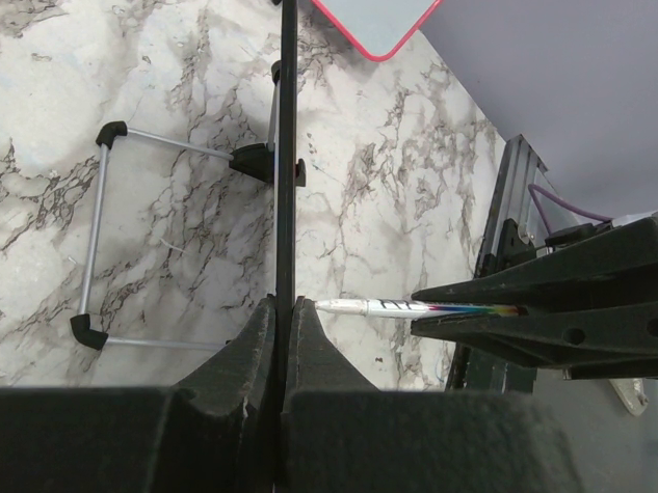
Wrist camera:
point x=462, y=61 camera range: 75 centimetres
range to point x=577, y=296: 23 centimetres
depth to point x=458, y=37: 73 centimetres
